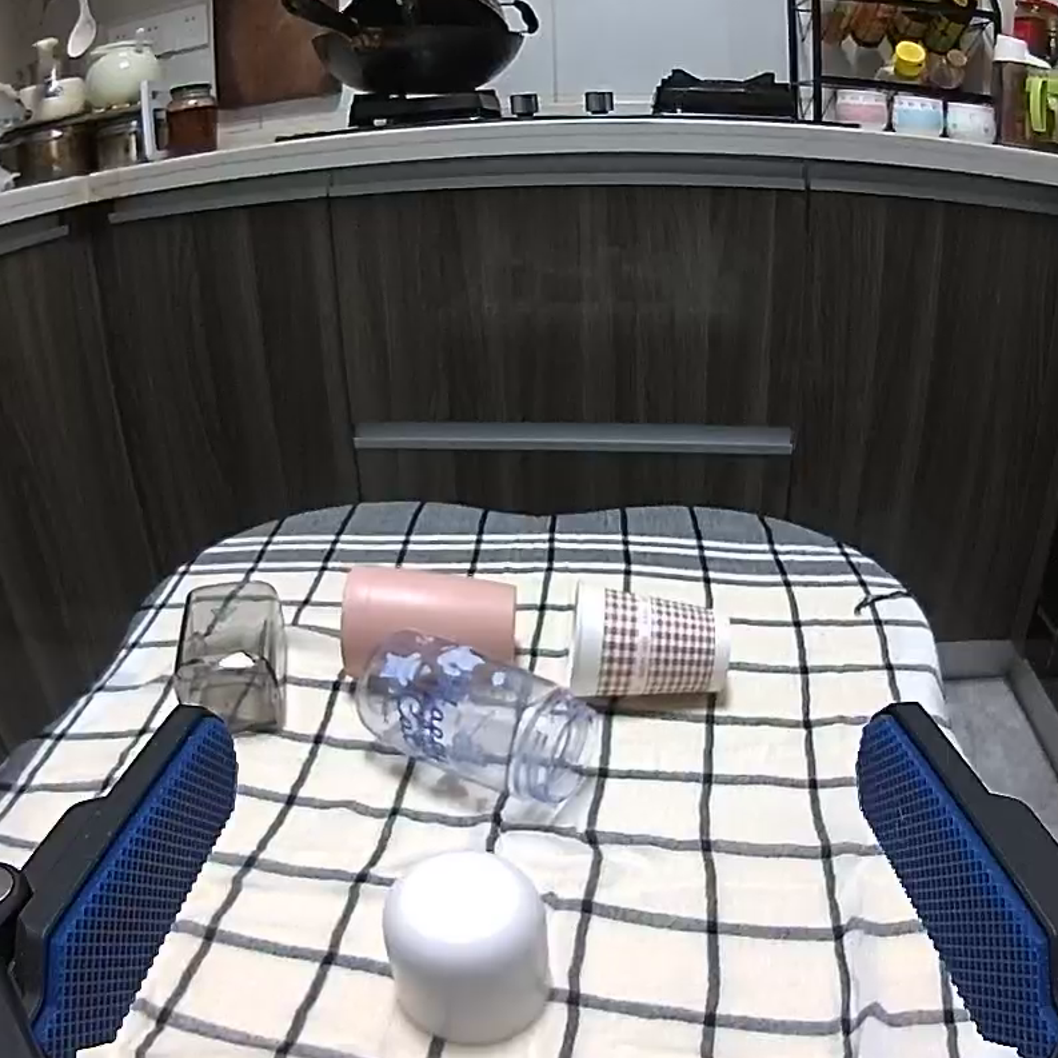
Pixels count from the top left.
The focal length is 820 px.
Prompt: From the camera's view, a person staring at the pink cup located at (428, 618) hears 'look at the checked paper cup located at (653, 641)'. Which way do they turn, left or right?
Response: Right

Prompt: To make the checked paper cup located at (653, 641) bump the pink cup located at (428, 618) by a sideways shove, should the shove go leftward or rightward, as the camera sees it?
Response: Leftward

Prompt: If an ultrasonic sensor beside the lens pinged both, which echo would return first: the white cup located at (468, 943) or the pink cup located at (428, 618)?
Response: The white cup

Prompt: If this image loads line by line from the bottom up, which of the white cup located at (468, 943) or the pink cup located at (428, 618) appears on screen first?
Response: The white cup

